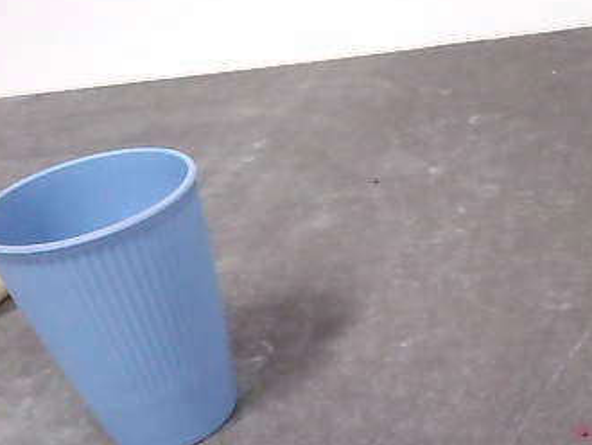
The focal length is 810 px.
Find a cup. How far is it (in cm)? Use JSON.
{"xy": [121, 309], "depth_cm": 29.2}
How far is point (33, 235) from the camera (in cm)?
31.3
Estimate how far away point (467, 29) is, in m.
0.716
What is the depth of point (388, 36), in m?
0.733
